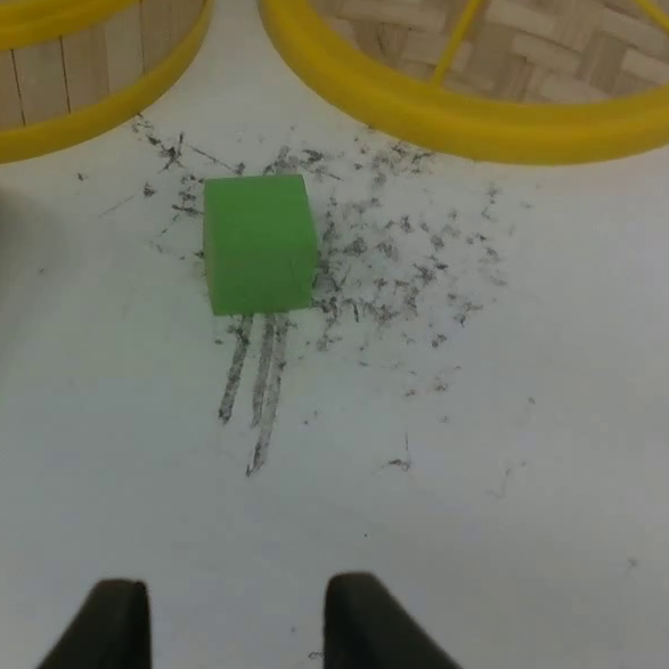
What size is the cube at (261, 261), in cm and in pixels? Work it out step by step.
True size ≈ 4.7 cm
Endpoints: (255, 177), (265, 312)
Size in pixels = √((265 − 255)² + (312 − 177)²) = 135 px
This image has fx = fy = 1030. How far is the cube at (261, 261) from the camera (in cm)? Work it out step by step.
Depth = focal length × true size ÷ size in pixels = 1030 × 4.7 ÷ 135 = 35.9 cm
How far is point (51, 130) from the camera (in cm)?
40.3
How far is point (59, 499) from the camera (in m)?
0.32
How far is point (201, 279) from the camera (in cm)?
37.4
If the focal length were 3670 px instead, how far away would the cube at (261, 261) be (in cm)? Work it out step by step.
Depth = focal length × true size ÷ size in pixels = 3670 × 4.7 ÷ 135 = 127.8 cm
